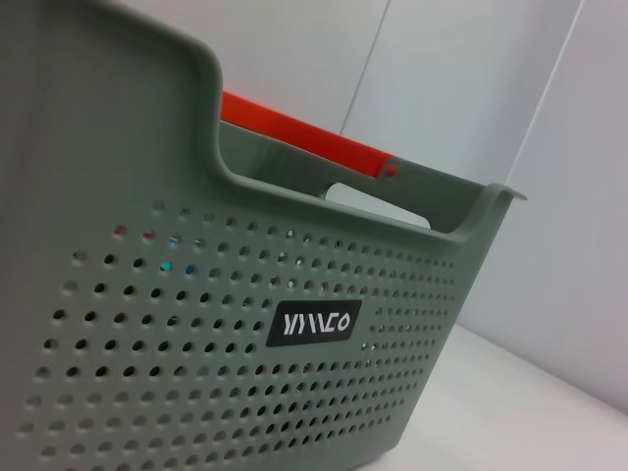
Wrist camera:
depth of the red bar at (303, 137): 20.9 inches
foreground pick, the spot at (253, 86) vs the spot at (418, 295): The spot at (418, 295)
the spot at (362, 86) depth (from camera): 24.0 inches
the spot at (139, 158) depth (from camera): 7.3 inches
the spot at (295, 186) distance from lens: 20.7 inches
3D distance between the spot at (362, 86) and the red bar at (303, 137): 4.7 inches
